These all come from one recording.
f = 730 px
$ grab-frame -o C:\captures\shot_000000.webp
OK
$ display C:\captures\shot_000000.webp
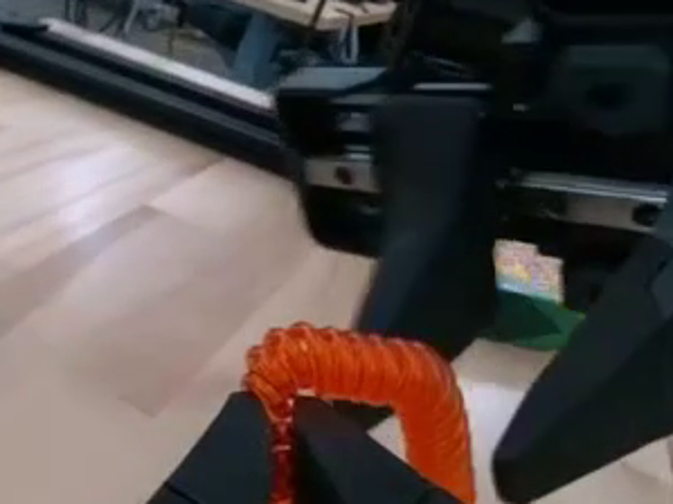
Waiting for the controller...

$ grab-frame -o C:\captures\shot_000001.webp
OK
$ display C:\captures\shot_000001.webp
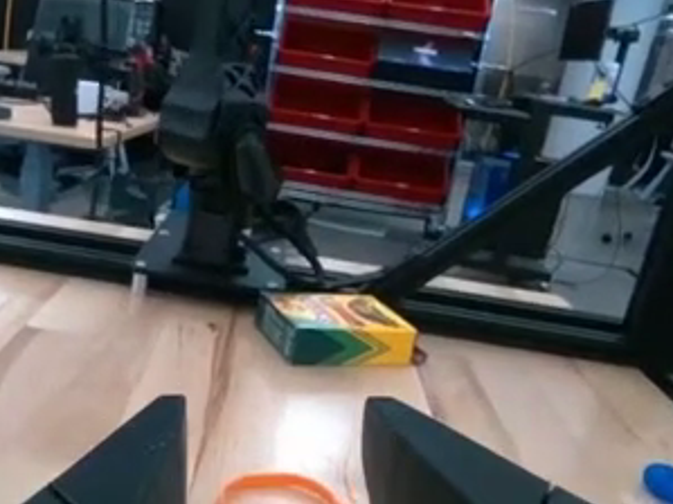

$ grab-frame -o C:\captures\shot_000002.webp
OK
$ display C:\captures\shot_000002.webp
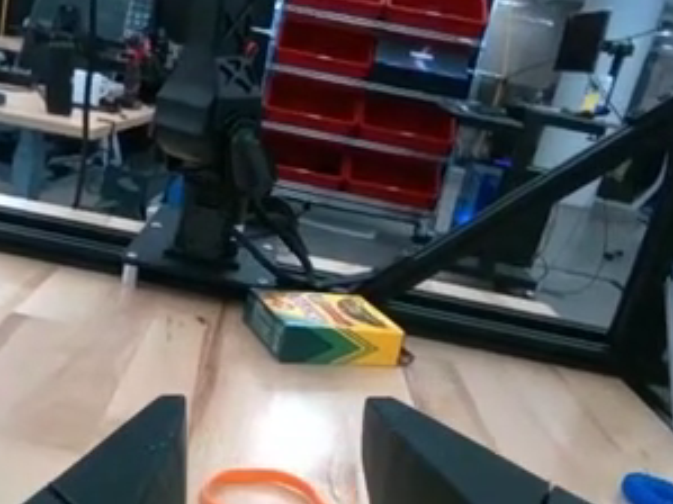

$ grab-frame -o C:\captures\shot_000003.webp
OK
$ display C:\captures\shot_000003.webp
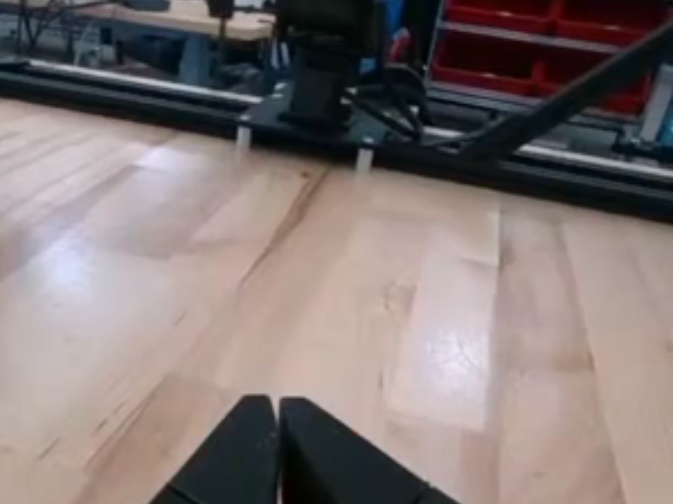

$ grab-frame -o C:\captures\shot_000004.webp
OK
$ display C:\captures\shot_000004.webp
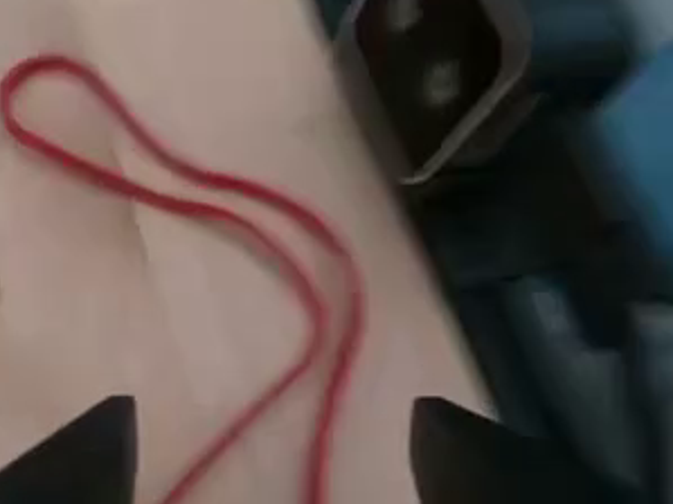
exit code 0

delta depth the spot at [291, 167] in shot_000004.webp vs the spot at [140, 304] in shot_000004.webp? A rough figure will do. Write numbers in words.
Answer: One inch
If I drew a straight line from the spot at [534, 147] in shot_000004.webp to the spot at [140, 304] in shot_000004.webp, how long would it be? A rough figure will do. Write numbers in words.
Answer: Three inches
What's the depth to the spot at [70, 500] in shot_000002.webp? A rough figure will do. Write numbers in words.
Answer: Three inches
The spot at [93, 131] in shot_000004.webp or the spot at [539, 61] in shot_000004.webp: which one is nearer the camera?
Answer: The spot at [539, 61] in shot_000004.webp
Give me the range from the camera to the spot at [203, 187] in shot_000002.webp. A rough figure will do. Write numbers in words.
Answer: Twenty-three inches
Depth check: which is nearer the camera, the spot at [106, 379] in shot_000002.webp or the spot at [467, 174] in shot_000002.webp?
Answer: The spot at [106, 379] in shot_000002.webp
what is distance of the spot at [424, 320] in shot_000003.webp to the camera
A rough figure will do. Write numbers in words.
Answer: Sixteen inches
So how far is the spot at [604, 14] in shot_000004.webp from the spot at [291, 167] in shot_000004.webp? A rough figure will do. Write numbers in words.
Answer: Three inches
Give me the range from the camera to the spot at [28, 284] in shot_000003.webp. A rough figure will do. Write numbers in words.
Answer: Fourteen inches
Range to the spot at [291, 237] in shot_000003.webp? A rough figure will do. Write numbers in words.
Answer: Nineteen inches
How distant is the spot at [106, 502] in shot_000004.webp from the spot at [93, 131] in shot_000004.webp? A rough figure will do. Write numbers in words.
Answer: Four inches
